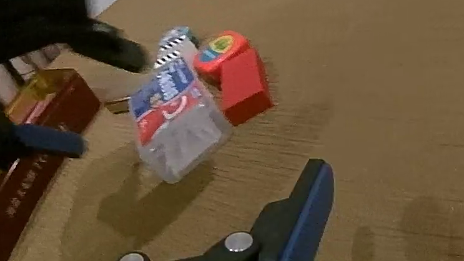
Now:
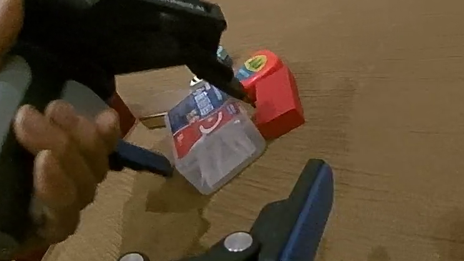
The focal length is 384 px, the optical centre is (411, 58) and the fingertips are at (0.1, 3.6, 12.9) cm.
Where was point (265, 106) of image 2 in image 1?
[231, 89]
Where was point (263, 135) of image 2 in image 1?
[229, 121]
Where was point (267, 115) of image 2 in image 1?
[233, 99]
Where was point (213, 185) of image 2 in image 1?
[178, 174]
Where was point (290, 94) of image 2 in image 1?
[256, 76]
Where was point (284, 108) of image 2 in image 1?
[250, 91]
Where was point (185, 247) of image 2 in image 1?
[151, 240]
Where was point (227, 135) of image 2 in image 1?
[191, 120]
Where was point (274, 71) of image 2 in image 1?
[240, 53]
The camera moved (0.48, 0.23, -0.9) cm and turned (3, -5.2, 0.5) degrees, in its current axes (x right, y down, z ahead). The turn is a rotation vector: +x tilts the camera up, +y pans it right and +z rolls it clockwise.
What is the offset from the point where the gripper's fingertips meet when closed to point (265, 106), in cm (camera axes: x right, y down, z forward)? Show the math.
Match in image 1: (231, 89)
Lens distortion: too large to triangulate
Estimated depth ≈ 28.5 cm
Right of the camera ≈ -11.5 cm
Down from the camera ≈ 3.8 cm
From the fingertips = (right, down, depth) - fingertips = (-11.5, 3.8, 28.5) - (0.1, 3.6, 12.9) = (-11.6, 0.2, 15.6) cm
Is that point where the fingertips would close? no
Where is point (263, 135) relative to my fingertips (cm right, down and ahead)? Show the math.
Match in image 1: (229, 121)
Lens distortion: too large to triangulate
Estimated depth ≈ 27.4 cm
Right of the camera ≈ -11.3 cm
Down from the camera ≈ 5.9 cm
From the fingertips = (right, down, depth) - fingertips = (-11.3, 5.9, 27.4) - (0.1, 3.6, 12.9) = (-11.4, 2.3, 14.5) cm
Is that point where the fingertips would close? no
